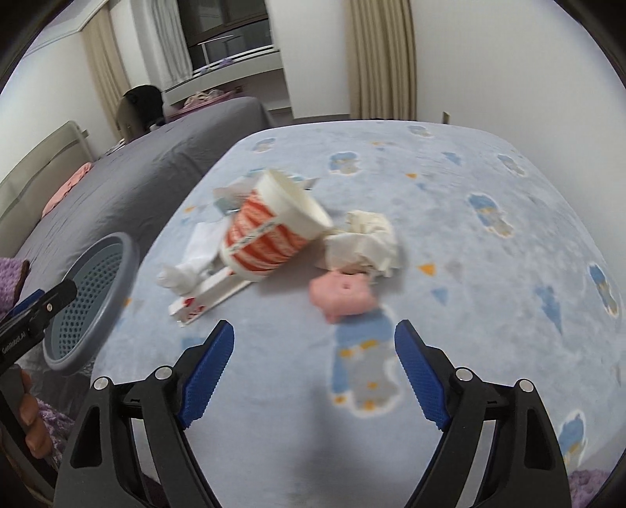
Estimate the true distance between the spot at (x=305, y=222) and the spot at (x=343, y=145). In cm, please.
Around 31 centimetres.
What is the distance between the spot at (x=384, y=101) and the spot at (x=135, y=150), measured point to point? In cm, please.
My estimate is 171 centimetres.
Estimate how far the spot at (x=144, y=174) lies from the spot at (x=400, y=274) in the physical scene. In cm, please.
Approximately 70 centimetres.
Could you estimate how far the spot at (x=343, y=145) is from the camera? In cm, please.
40 centimetres from the camera.
When you look at this picture and think about how far things are from the camera, which would you say is nearer, the spot at (x=144, y=174) or the spot at (x=478, y=311)?
The spot at (x=478, y=311) is closer to the camera.
How far off is the spot at (x=400, y=274) from whoever took this picture? In cm, please.
The camera is 21 centimetres from the spot at (x=400, y=274).
So how far away from us is the spot at (x=135, y=150) in this picture? In cm, please.
About 82 centimetres from the camera.
